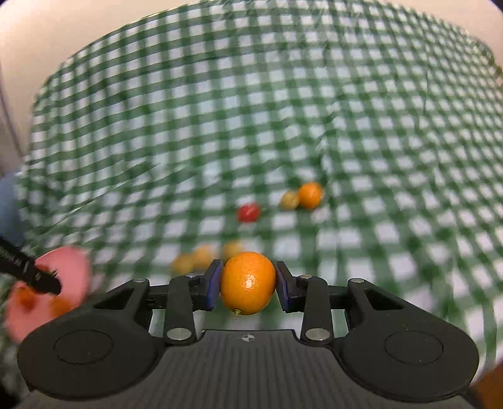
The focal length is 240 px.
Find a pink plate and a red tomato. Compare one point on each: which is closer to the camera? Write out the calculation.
Pink plate: pixel (70, 261), depth ≈ 30.3 cm
Red tomato: pixel (248, 213), depth ≈ 33.7 cm
Compare the depths: 30.3 < 33.7
Closer: pink plate
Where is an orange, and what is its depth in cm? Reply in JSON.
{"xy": [248, 276], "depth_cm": 12.0}
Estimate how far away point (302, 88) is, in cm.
50.4
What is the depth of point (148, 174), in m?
0.494
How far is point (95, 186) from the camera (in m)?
0.510
